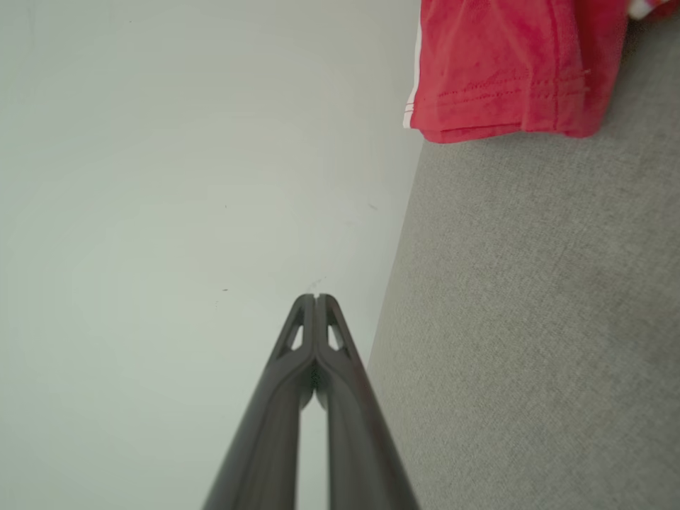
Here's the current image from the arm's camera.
estimated depth of point [68, 25]:
36.0 cm
3D dist point [33, 98] to point [92, 35]:
10.3 cm
measured depth of point [44, 126]:
37.8 cm
